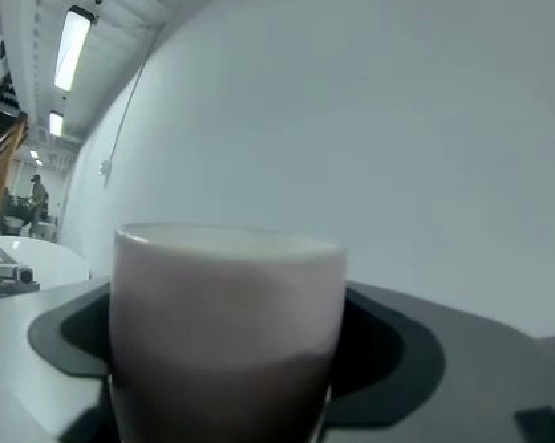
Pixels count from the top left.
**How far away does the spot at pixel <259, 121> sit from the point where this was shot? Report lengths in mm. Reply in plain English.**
Depth: 354mm.

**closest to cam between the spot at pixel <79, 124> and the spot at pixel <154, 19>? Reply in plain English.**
The spot at pixel <154, 19>.

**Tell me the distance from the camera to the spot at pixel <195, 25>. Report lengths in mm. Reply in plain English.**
It's about 606mm away.

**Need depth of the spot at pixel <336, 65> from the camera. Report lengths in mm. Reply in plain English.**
It's about 283mm away.

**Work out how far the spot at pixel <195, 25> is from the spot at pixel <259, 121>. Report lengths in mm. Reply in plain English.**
About 820mm apart.

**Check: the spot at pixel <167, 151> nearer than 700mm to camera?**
yes

